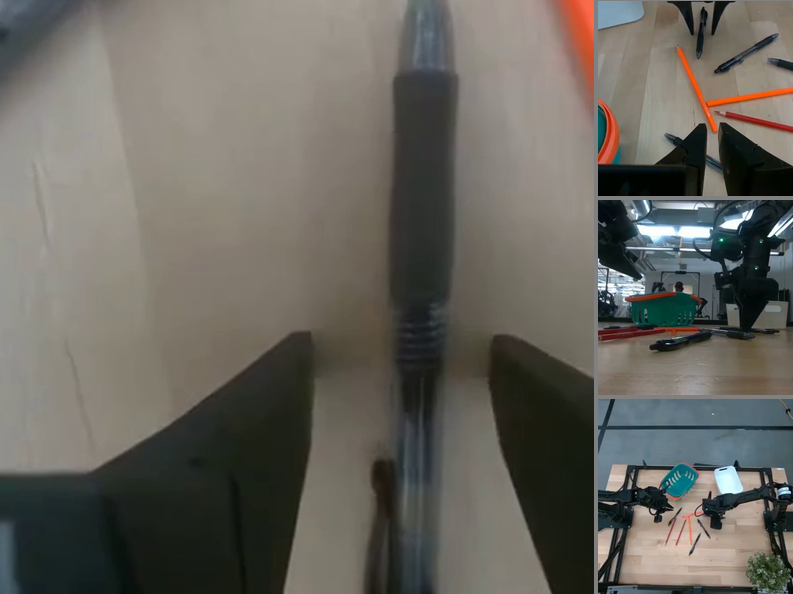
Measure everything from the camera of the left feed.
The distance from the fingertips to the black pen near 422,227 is 3cm.
